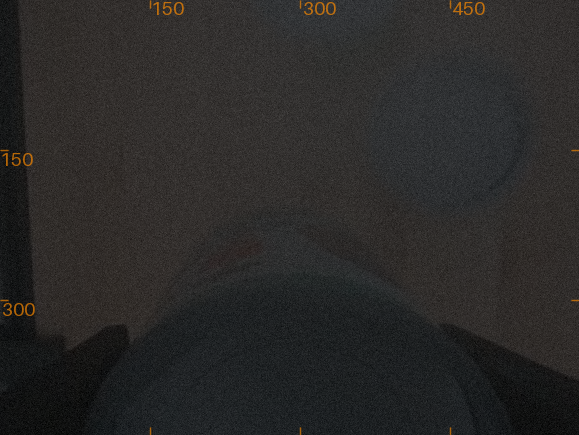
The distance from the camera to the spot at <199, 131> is 27.6 cm.
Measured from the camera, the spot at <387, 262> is 27.0 cm away.
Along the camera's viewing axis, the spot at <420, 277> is 27.0 cm out.
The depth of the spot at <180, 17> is 27.2 cm.
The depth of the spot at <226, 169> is 27.6 cm.
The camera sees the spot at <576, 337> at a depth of 26.5 cm.
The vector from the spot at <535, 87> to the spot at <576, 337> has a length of 11.5 cm.
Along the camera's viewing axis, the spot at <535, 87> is 25.8 cm out.
